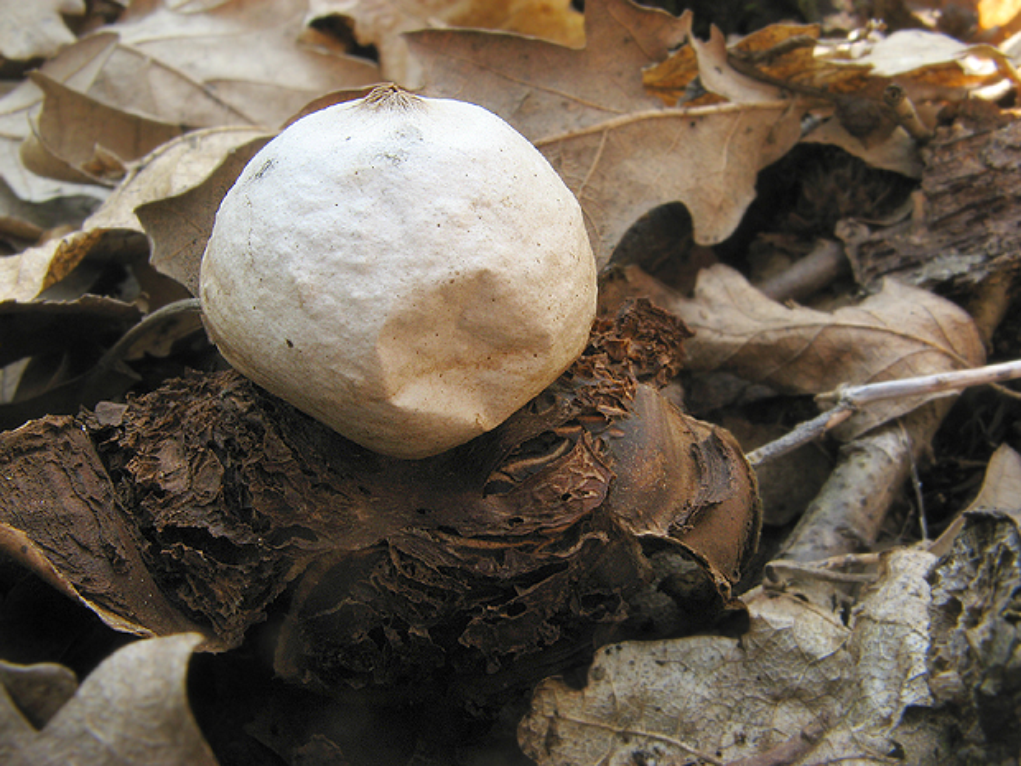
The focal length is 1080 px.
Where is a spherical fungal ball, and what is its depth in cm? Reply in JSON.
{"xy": [400, 270], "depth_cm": 7.5}
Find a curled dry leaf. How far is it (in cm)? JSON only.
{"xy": [827, 341], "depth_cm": 11.1}
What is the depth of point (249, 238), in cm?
7.9
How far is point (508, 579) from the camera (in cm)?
8.4
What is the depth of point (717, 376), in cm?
11.5
